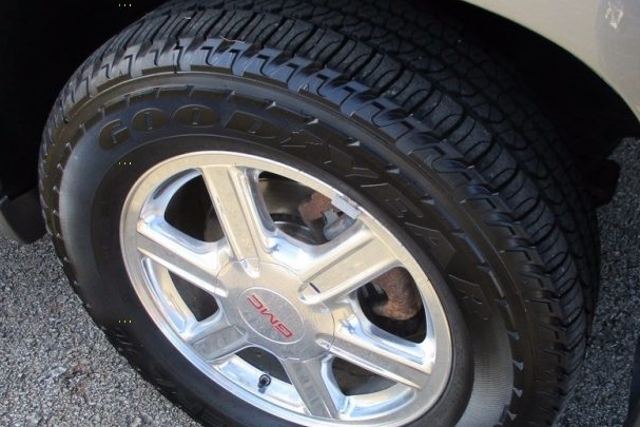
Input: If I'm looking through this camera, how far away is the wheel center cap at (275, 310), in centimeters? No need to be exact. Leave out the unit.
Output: 149
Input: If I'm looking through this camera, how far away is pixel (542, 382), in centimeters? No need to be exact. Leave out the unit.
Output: 138
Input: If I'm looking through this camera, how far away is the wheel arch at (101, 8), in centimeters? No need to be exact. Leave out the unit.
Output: 160
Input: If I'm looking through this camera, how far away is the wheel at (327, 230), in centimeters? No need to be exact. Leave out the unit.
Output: 149
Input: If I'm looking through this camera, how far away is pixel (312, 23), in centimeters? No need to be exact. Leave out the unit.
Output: 132
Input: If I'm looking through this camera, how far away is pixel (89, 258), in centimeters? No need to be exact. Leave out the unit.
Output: 155
